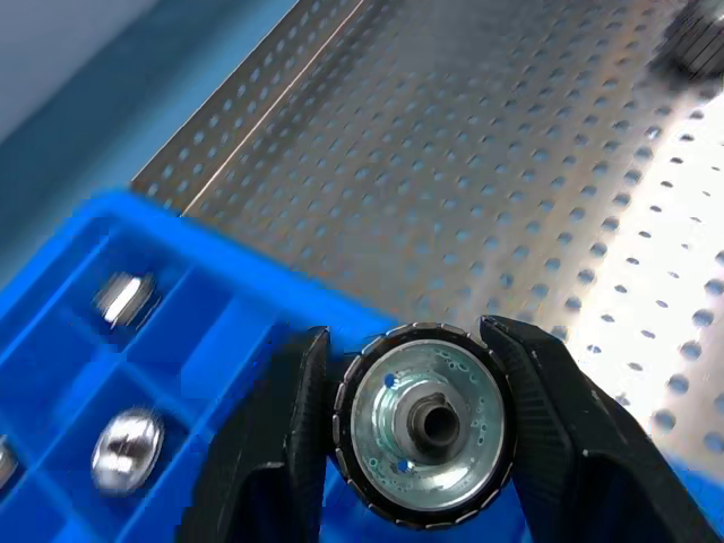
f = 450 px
[request] What distance separates the point at x=482, y=250 from the camera? Reply in plain English.
[reply] 8.4 inches from the camera.
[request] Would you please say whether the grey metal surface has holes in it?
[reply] Yes, the grey metal surface has many holes in it.
[request] the depth at the point at x=660, y=33? Reply in plain English.
[reply] I'd estimate 9.7 inches.
[request] Find the distance between the roller at x=424, y=422 and the camera. Reply in plain English.
[reply] 3.2 inches.
[request] Would the point at x=623, y=214 be more than 20 inches from the camera in this shot? True or false?
[reply] False.
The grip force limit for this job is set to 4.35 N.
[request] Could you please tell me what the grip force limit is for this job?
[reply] The grip force limit for this job is 4.35 N.
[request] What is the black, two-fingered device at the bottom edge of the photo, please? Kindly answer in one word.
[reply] Gripper
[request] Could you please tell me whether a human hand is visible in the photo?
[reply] No, there is no human hand visible in the photo.
